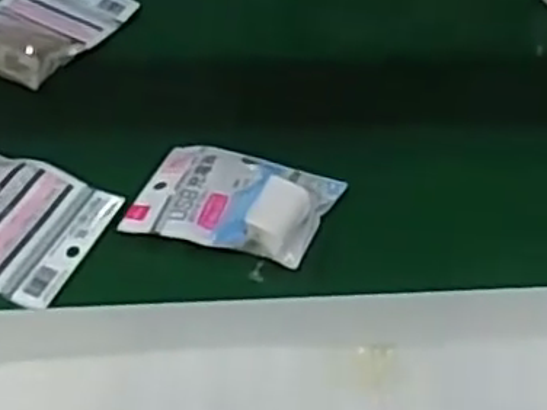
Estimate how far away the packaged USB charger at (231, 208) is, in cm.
62.6
